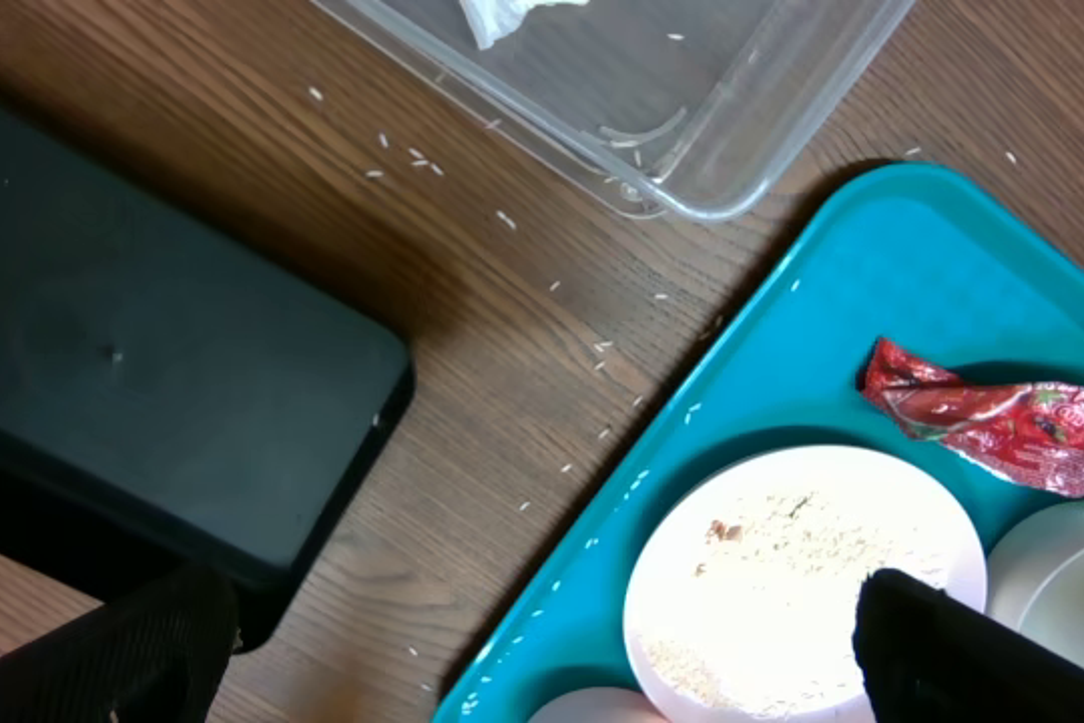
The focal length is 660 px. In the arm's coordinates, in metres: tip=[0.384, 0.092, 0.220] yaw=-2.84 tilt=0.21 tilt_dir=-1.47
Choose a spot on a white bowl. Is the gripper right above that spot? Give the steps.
White bowl: at (874, 480)
Where the gripper would land: (526, 318)
Error right in the image ~ 0.171 m
Error up in the image ~ -0.077 m
Image right, in the arm's axes = (cos(yaw), sin(yaw)) = (cos(-2.84), sin(-2.84)) = (-0.955, -0.297)
Image up, in the arm's axes = (-sin(yaw), cos(yaw)) = (0.297, -0.955)
Move = error right * image right + error up * image up = 0.171 * (-0.955, -0.297) + (-0.077) * (0.297, -0.955) = (-0.186, 0.023) m
Goal = tip + move = (0.384, 0.092) + (-0.186, 0.023) = (0.198, 0.115) m
Distance to move = sqrt((-0.186)**2 + 0.023**2) = 0.187 m
Lined up (within 0.02 m)? 0.187 >= 0.02, so no
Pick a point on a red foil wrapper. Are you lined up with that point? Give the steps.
Red foil wrapper: at (1064, 438)
Where the gripper would land: (526, 318)
Error right in the image ~ 0.247 m
Error up in the image ~ -0.048 m
Image right, in the arm's axes = (cos(yaw), sin(yaw)) = (cos(-2.84), sin(-2.84)) = (-0.955, -0.297)
Image up, in the arm's axes = (-sin(yaw), cos(yaw)) = (0.297, -0.955)
Move = error right * image right + error up * image up = 0.247 * (-0.955, -0.297) + (-0.048) * (0.297, -0.955) = (-0.250, -0.028) m
Goal = tip + move = (0.384, 0.092) + (-0.250, -0.028) = (0.134, 0.064) m
Distance to move = sqrt((-0.250)**2 + (-0.028)**2) = 0.252 m
Lined up (within 0.02 m)? 0.252 >= 0.02, so no
